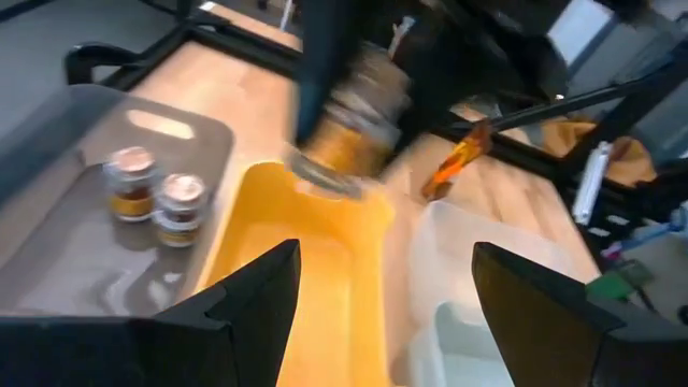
(1) To place the jar at (x=355, y=119) at the grey tray at (x=65, y=227), which direction across the image would it travel, left or right?
Solution: Left.
(2) To get to the grey tray at (x=65, y=227), which way along the depth axis does the jar at (x=355, y=119) move, closer to the camera or farther from it?
Solution: Farther.
(3) Should the grey tray at (x=65, y=227) go down or up in the frame in order to reach the jar at (x=355, y=119)?
Solution: Up.
